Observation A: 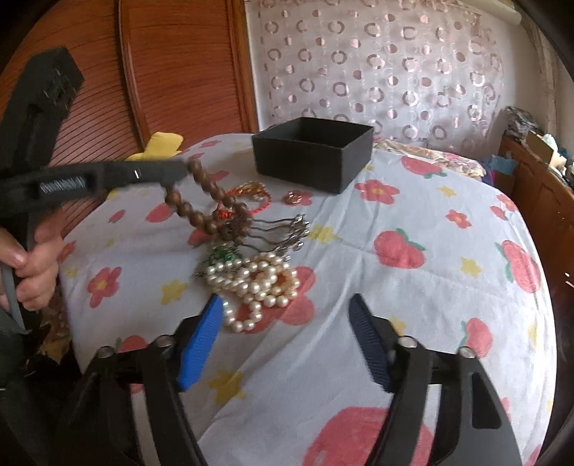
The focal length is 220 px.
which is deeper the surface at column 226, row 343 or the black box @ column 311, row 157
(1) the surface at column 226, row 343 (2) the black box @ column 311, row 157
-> 2
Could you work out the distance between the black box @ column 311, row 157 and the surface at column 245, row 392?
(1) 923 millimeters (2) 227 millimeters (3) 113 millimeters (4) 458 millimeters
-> 2
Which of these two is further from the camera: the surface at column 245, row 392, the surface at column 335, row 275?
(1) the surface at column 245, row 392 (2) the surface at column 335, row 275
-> 2
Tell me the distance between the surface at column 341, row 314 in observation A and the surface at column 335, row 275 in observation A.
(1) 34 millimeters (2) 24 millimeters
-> 1
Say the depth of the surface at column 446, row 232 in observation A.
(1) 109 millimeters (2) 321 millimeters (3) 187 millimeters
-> 3
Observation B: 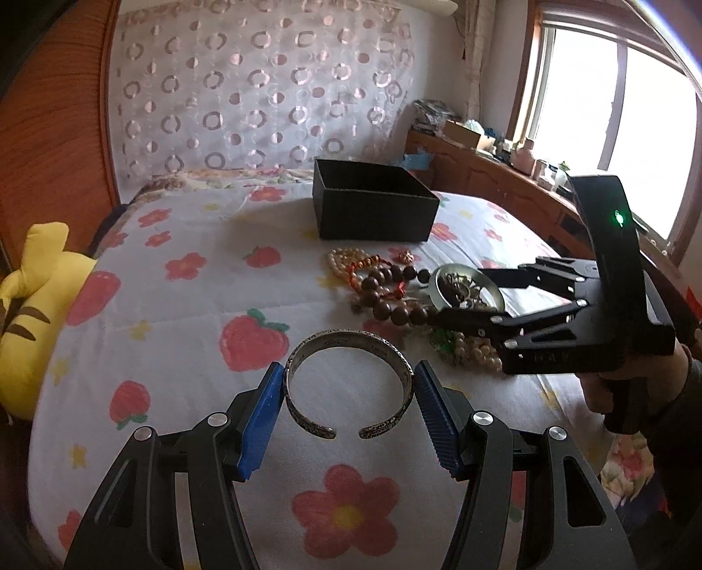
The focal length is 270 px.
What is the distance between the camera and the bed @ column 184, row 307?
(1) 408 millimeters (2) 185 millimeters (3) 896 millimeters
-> 2
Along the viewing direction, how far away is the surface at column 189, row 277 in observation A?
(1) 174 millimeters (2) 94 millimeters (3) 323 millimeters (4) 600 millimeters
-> 1
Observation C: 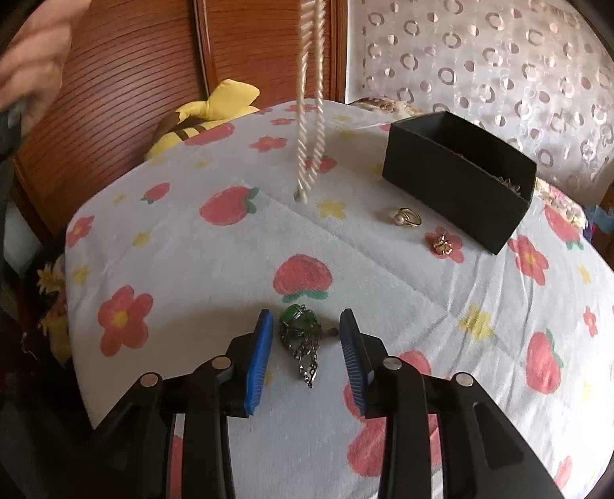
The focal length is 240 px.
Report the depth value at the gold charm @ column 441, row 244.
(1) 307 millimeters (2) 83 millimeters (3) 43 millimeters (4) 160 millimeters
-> 4
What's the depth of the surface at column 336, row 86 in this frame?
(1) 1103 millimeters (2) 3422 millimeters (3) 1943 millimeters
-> 1
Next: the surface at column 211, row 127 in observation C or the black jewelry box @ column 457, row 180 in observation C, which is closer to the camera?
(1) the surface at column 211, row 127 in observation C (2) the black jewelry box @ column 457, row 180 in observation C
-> 2
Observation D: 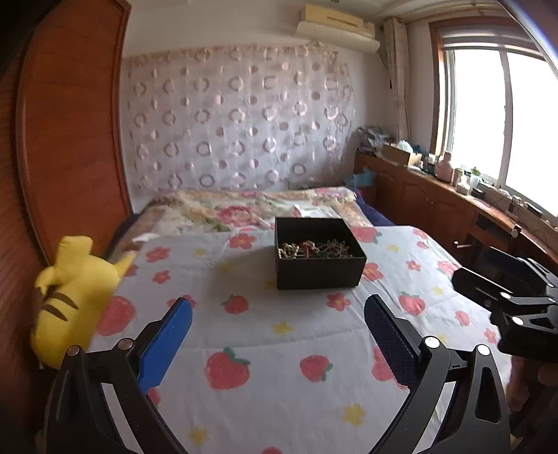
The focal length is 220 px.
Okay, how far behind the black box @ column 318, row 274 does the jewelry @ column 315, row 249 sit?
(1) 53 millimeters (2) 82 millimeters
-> 1
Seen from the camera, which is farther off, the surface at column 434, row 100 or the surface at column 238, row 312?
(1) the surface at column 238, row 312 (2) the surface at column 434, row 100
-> 2
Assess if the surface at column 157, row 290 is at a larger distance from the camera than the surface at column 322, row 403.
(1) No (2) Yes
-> 2
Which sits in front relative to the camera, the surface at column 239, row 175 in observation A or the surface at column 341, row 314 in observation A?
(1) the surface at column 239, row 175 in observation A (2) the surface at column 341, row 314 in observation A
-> 2
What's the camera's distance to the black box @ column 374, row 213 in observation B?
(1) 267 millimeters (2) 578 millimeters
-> 1
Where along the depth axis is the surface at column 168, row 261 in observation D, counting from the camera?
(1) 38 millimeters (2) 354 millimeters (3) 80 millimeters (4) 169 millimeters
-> 2
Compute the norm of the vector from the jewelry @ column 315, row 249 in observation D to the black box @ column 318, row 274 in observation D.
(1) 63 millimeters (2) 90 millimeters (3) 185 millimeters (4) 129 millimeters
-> 1
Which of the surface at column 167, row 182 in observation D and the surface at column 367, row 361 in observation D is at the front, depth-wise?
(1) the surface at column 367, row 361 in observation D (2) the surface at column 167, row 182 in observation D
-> 1
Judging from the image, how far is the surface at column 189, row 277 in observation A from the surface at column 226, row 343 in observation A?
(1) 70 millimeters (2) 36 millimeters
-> 1
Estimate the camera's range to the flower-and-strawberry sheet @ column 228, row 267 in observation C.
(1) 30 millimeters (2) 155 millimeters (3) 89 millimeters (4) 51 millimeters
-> 2
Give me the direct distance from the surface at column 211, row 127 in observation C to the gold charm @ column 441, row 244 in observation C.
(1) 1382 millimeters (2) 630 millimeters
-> 2
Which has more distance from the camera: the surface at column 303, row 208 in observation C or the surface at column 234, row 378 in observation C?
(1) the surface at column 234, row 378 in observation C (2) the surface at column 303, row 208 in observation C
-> 2
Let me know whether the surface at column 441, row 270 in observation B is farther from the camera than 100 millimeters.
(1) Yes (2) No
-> 1
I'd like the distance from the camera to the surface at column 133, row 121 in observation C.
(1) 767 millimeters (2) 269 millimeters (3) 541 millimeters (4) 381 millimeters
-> 3
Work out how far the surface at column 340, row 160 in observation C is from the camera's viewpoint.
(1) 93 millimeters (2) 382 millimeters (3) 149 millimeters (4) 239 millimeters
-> 4
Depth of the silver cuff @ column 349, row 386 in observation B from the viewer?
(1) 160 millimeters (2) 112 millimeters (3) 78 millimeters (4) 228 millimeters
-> 1
